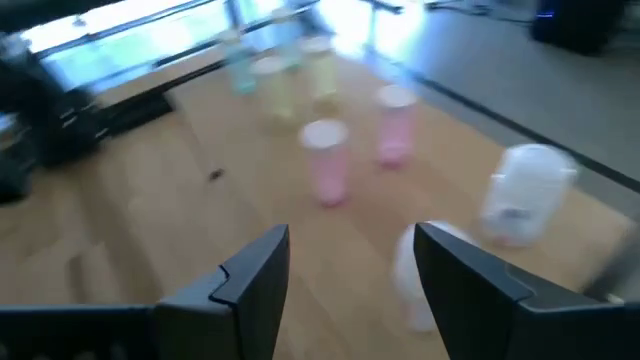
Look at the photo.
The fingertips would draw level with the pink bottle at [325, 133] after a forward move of 4 inches.
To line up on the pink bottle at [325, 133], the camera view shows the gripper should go up.
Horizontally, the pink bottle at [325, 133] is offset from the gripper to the left.
